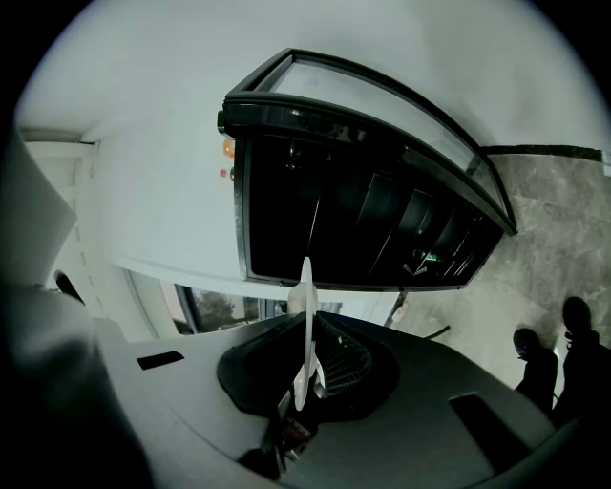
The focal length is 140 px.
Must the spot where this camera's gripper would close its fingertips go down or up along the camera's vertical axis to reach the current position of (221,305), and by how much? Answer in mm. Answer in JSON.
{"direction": "down", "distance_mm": 499}

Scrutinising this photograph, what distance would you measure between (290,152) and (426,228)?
29.37 inches

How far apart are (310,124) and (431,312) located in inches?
44.88

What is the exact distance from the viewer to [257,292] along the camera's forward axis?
2.555 feet

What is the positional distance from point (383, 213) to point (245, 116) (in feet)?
1.872

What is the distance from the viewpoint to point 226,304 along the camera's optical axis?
114.6 centimetres

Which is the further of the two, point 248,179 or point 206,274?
point 206,274

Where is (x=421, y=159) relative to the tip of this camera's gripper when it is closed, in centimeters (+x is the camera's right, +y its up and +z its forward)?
(18.7, 19.5, 7.7)

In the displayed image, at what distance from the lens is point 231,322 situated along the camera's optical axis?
1.217 meters

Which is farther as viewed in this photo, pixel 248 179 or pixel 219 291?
pixel 219 291

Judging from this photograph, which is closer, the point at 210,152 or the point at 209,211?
the point at 210,152

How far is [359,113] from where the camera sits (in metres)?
0.140

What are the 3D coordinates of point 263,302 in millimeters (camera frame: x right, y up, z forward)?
(-406, -483, 1135)

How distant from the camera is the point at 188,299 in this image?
1060 millimetres

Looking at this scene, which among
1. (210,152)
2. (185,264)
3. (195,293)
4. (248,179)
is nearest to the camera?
(248,179)

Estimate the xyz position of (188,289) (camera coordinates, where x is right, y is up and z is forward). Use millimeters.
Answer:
(-1121, -407, 1044)

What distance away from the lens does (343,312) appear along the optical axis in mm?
1139

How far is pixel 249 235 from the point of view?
29.6 cm

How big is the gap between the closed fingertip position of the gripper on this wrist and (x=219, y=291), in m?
0.874

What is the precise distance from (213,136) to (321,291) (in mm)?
885

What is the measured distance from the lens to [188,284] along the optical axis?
0.714 m

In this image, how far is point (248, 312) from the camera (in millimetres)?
1203

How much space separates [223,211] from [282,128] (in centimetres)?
48.3

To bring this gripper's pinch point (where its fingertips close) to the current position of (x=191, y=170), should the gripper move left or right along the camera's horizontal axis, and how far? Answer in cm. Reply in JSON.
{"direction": "left", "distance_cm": 46.7}

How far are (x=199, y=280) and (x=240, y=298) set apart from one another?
1.646 feet

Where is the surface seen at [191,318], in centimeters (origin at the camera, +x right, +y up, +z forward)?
(-119.7, -73.0, 109.3)

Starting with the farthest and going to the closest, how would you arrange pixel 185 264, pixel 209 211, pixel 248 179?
pixel 185 264
pixel 209 211
pixel 248 179
